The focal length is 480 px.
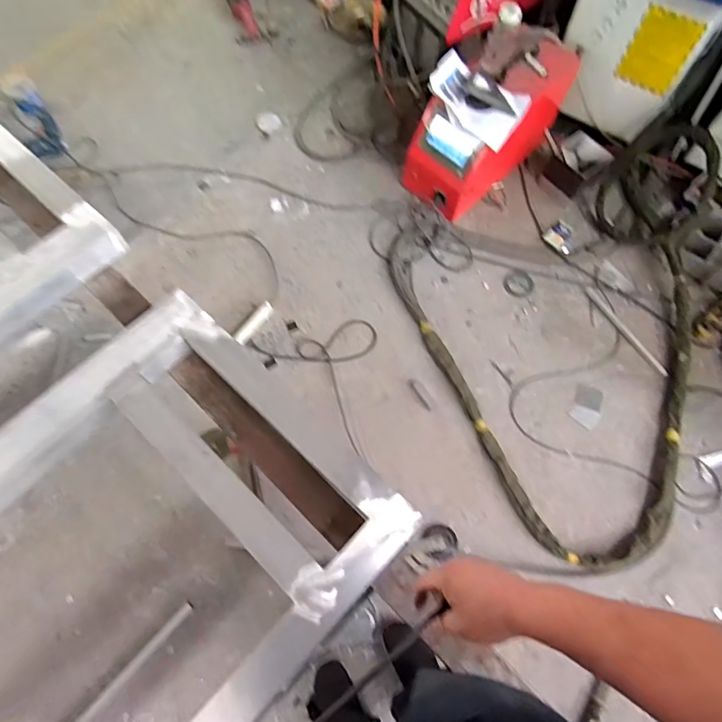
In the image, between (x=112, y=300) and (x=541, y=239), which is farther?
(x=541, y=239)

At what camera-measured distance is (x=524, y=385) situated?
1563 mm

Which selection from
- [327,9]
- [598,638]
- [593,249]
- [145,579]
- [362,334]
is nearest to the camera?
[598,638]

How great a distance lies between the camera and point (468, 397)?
151.5 centimetres

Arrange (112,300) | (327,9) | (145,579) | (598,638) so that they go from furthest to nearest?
(327,9) → (145,579) → (112,300) → (598,638)

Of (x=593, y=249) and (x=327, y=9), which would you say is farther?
(x=327, y=9)

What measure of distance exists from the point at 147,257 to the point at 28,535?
992 mm

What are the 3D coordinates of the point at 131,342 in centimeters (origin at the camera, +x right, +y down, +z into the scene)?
(-50.1, -4.1, 104.7)

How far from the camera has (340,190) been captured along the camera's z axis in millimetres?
1900

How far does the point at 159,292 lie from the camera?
1.68 metres

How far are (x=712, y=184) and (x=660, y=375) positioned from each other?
30.48 inches

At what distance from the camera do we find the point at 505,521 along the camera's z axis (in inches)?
54.77

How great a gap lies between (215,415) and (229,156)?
1389 millimetres

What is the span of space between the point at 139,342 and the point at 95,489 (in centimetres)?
60.4

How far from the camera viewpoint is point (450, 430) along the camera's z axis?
4.897 ft

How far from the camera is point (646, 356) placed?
5.428 ft

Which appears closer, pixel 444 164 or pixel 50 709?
pixel 50 709

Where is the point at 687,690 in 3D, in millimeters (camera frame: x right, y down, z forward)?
(243, 246, 357)

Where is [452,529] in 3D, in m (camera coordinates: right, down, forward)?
(0.267, 0.489, 1.392)

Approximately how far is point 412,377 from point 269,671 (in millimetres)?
919

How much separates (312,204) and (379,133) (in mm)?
512

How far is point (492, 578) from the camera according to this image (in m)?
0.47

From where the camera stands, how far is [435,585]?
517mm
